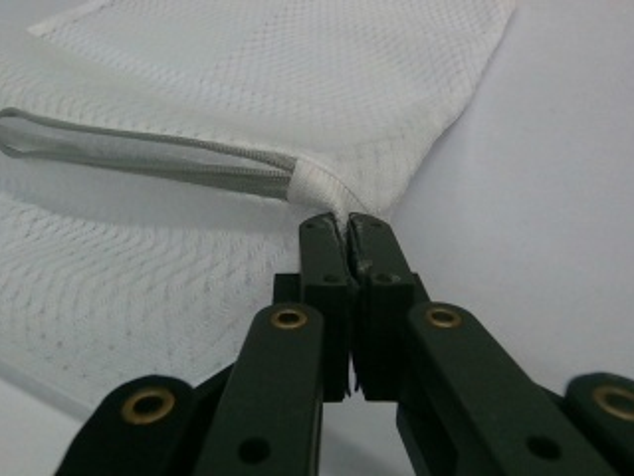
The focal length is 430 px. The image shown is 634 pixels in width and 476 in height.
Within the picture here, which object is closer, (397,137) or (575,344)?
(575,344)

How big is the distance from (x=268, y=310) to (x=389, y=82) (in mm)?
209

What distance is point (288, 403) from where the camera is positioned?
2.15 inches

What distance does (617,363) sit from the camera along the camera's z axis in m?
0.14

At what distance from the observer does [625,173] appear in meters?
0.20

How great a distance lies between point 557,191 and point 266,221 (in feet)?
0.42

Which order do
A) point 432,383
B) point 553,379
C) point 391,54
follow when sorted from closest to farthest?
point 432,383, point 553,379, point 391,54

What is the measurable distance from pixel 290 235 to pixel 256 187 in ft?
0.09

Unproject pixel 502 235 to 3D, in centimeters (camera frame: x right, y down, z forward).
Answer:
(7.6, -0.1, 17.7)

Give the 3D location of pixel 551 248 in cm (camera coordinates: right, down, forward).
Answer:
(9.4, 0.4, 17.2)

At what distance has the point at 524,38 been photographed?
27.7cm

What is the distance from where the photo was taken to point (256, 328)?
7.1cm

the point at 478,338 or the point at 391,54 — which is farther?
the point at 391,54

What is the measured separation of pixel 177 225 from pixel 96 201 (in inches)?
1.65

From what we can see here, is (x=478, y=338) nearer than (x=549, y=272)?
Yes

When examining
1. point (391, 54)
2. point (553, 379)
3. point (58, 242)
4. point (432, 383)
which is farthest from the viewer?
point (391, 54)

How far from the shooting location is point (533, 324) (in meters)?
0.15

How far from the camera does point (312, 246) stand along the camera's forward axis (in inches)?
3.80

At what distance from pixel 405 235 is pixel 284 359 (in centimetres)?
12.5

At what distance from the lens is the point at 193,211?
0.603 feet

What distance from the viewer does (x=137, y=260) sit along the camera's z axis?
0.17m

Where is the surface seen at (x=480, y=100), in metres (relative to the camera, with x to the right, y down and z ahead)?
(0.090, -0.076, 0.237)

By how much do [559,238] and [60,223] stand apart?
8.33 inches
